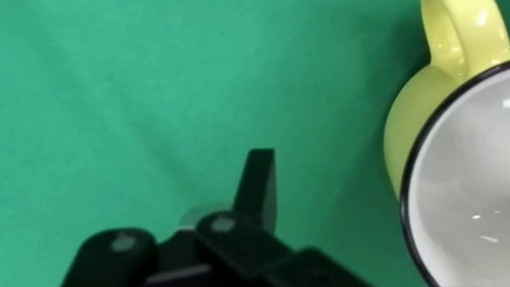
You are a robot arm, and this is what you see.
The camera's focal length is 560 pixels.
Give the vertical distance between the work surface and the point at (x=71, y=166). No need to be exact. 0 cm
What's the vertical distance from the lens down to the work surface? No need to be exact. 26 cm
